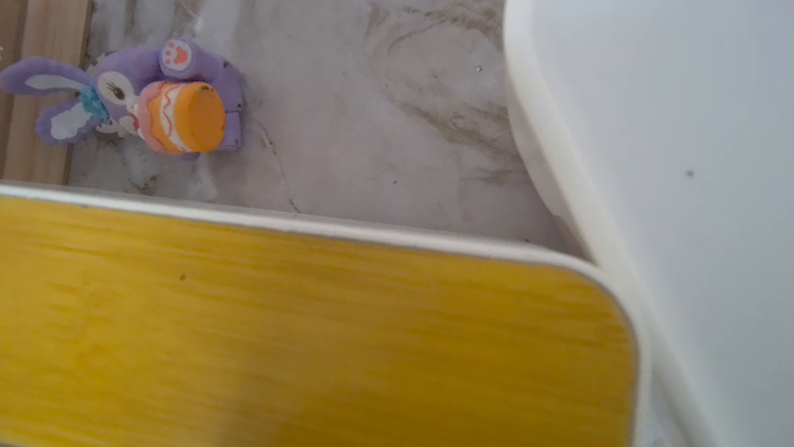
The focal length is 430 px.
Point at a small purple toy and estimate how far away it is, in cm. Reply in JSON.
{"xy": [169, 96], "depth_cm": 15.5}
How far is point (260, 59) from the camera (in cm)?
19.2
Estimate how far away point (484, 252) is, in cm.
6.6
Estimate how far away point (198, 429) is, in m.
0.08
